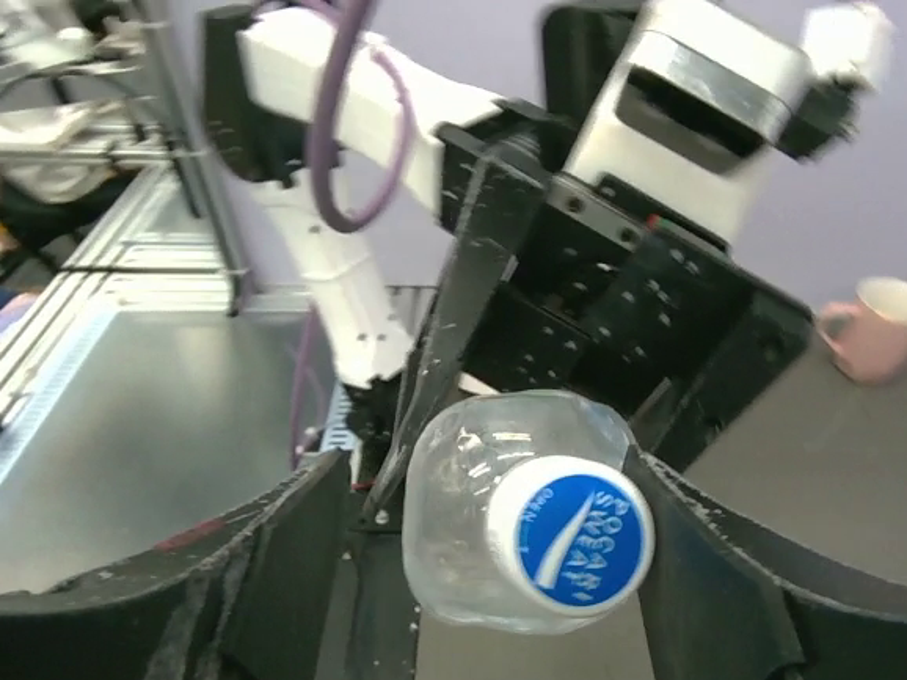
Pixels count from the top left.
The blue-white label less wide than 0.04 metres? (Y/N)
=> Y
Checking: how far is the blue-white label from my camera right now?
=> 0.114 metres
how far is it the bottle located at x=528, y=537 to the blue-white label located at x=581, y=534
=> 0.010 metres
